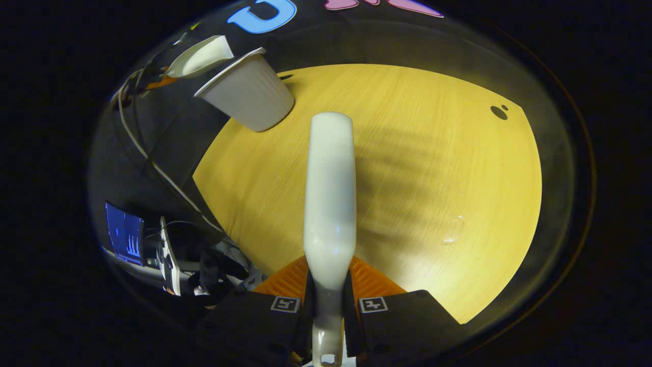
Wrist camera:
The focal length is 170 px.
Between the spot at pixel (330, 144) and the spot at pixel (229, 139), the one lying at greater depth is the spot at pixel (229, 139).
Between the spot at pixel (334, 96) and the spot at pixel (325, 149), the one lying at greater depth is the spot at pixel (334, 96).
Between the spot at pixel (356, 271) and the spot at pixel (246, 231), the one lying at greater depth is the spot at pixel (246, 231).
